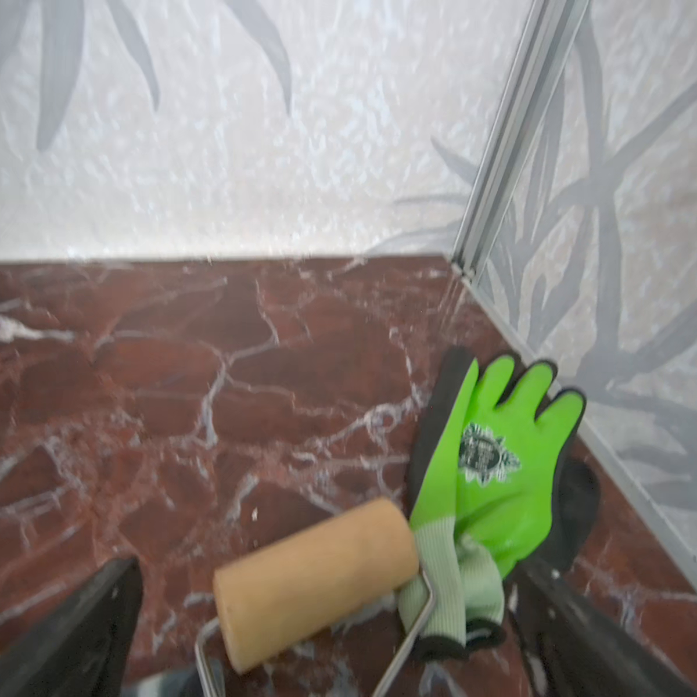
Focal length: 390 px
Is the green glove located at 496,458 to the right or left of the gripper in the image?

right

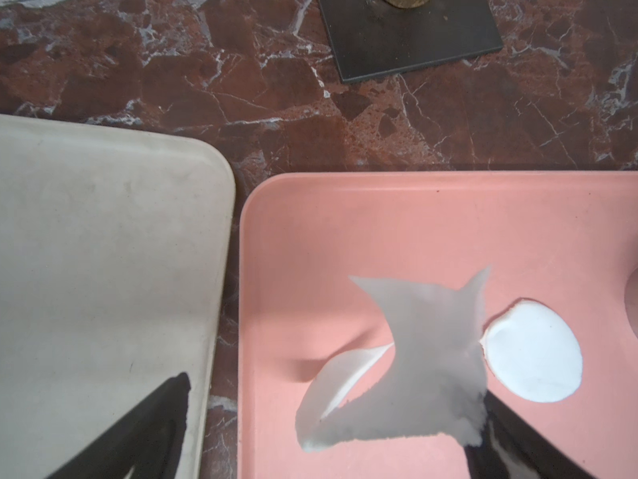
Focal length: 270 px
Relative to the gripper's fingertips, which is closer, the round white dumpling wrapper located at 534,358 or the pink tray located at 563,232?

the round white dumpling wrapper

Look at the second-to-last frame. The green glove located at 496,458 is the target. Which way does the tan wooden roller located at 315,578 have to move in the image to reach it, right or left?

right

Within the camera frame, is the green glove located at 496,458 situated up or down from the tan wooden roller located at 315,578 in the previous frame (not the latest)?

up

